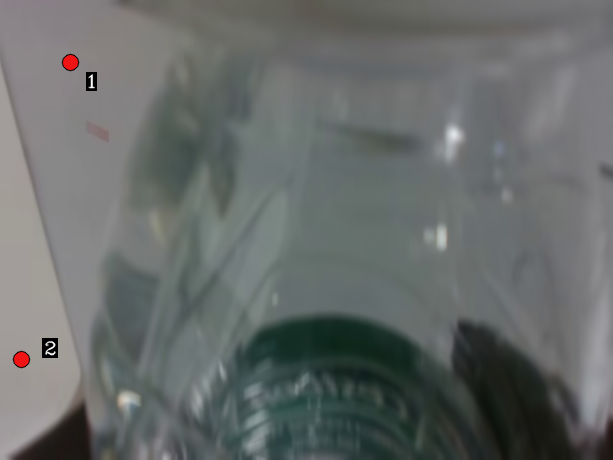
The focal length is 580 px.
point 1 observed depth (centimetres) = 26.8
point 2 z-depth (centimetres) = 37.9
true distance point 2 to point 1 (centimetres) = 21.0
